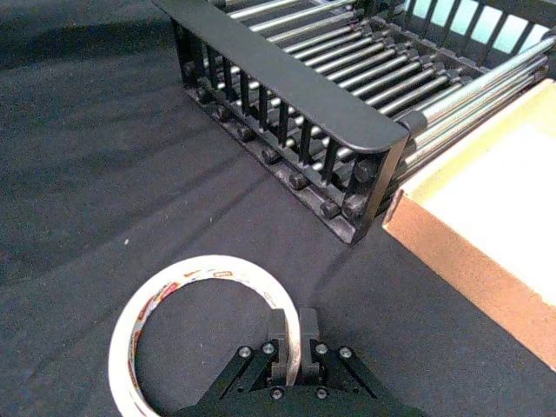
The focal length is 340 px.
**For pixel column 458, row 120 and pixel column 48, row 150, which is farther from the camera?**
pixel column 48, row 150

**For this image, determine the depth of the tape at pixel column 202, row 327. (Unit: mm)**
184

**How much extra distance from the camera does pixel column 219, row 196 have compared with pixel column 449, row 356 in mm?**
64

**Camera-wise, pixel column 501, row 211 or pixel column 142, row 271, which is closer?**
pixel column 142, row 271

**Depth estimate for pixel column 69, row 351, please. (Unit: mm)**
174

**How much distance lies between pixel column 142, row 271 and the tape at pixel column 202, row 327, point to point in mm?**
52

